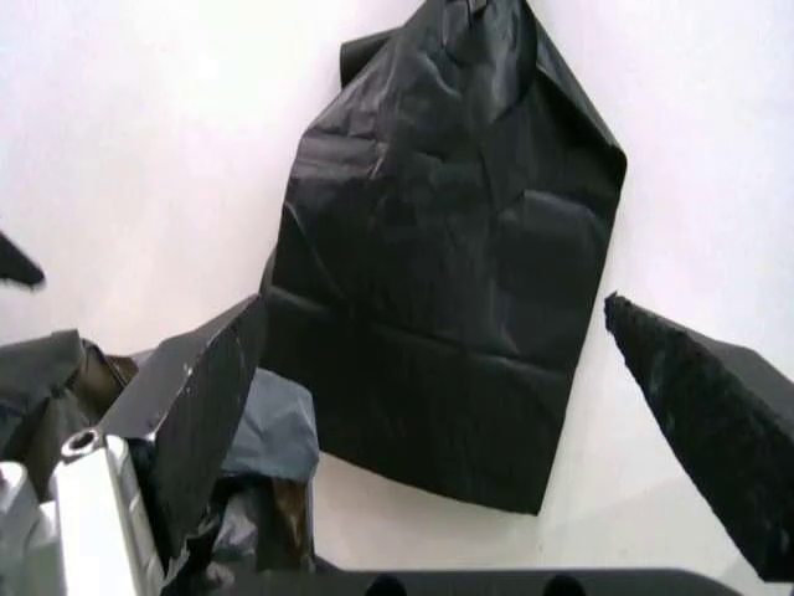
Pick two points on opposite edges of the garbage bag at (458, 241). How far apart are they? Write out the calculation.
Physical size ≈ 29.8 cm
Edge pixels: (285, 197), (600, 277)
Apparent size = sqrt((600 - 285)^2 + (277 - 197)^2) = 325 px
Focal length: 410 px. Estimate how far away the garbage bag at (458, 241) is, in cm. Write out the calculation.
Distance from the camera = focal length * physical size / apparent size = 410 * 29.8 / 325 = 37.6 cm
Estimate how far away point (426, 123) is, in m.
0.35
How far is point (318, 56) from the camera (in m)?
0.42
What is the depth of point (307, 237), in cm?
39.2
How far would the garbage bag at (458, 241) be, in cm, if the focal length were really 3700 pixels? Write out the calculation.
Distance from the camera = focal length * physical size / apparent size = 3700 * 29.8 / 325 = 339.3 cm
